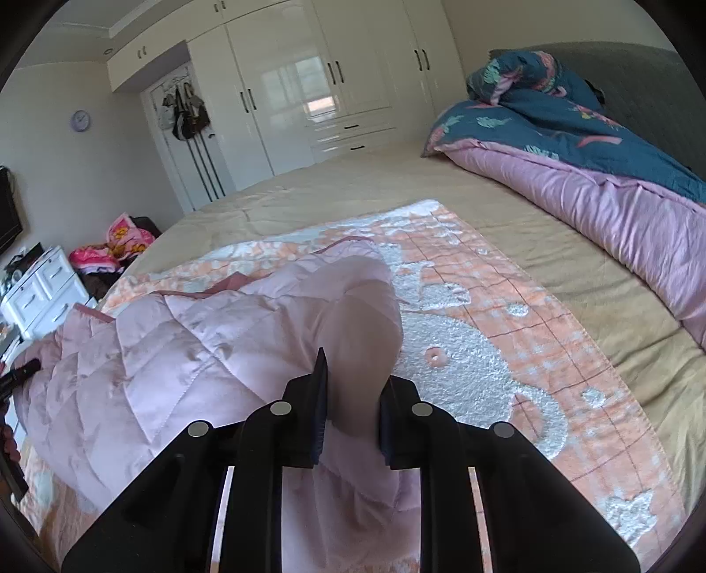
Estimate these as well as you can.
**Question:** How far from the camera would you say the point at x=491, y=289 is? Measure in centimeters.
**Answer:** 29.8 centimeters

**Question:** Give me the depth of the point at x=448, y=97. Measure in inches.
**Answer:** 76.4 inches

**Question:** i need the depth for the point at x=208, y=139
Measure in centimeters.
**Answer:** 238.0 centimeters

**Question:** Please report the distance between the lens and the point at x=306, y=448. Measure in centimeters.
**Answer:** 6.2 centimeters

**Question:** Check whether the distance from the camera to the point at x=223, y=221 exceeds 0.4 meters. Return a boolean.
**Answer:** True

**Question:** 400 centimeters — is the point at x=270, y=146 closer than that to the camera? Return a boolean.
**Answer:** True

